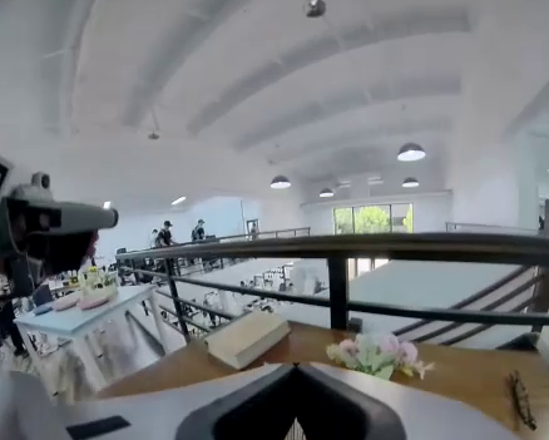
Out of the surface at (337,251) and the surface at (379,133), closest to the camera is the surface at (337,251).
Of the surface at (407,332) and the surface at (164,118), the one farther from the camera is the surface at (164,118).
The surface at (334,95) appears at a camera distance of 3.65 m.
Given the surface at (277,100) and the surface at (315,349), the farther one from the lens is the surface at (277,100).
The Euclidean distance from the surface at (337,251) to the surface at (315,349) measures 0.29 m.
